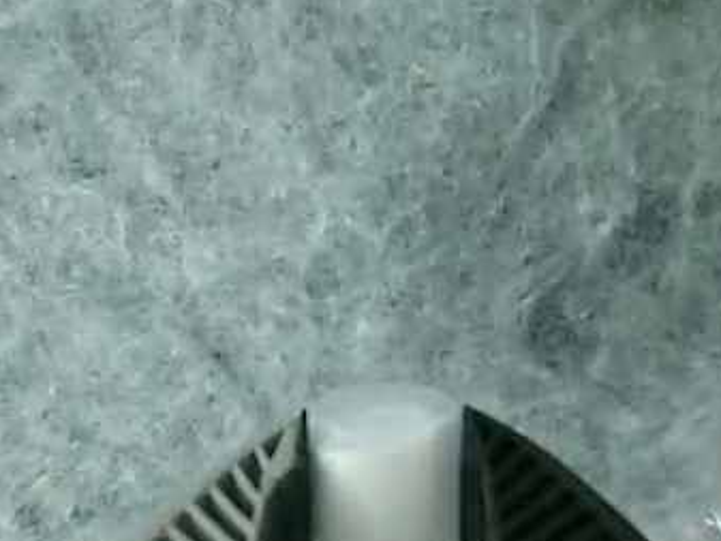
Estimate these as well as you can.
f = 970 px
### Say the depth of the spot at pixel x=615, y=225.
16.3cm

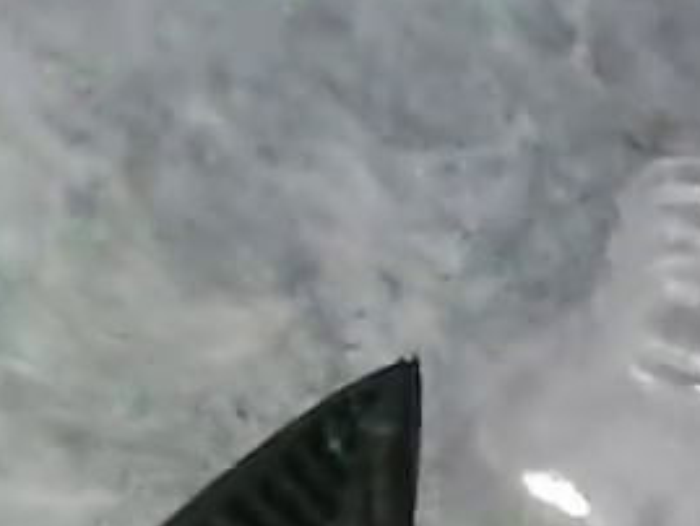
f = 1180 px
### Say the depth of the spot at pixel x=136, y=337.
14.7cm

